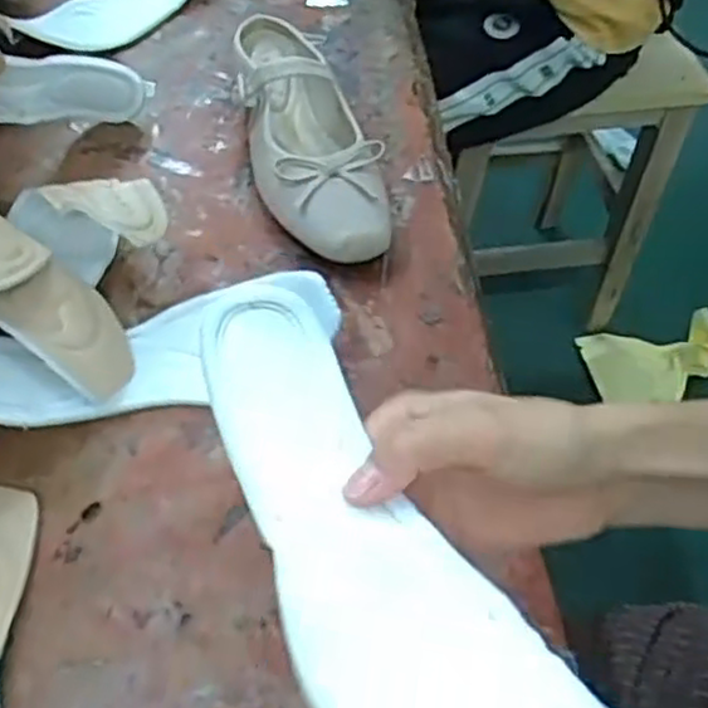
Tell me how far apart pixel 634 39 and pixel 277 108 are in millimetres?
428

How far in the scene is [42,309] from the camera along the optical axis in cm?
48.2

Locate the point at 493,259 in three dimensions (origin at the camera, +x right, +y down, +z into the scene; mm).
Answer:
(199, -143, 1233)

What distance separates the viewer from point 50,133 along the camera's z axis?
0.62 meters

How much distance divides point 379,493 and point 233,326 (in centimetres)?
9.0

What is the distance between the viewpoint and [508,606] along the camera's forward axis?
0.994 feet

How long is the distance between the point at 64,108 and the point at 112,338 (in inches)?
7.77

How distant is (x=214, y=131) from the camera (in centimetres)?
63.6

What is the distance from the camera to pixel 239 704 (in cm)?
43.3

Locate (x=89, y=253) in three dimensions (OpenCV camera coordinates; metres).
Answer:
(-0.178, -0.069, 0.553)

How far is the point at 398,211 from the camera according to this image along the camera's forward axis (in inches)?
23.80

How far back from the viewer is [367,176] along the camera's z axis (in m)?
0.56

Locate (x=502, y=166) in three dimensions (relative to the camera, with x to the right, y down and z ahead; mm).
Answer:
(236, -307, 1347)

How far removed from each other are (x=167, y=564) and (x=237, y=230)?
0.753 feet

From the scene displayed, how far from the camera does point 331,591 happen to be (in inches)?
11.47

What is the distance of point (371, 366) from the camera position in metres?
0.53

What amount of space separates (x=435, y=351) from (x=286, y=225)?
131mm
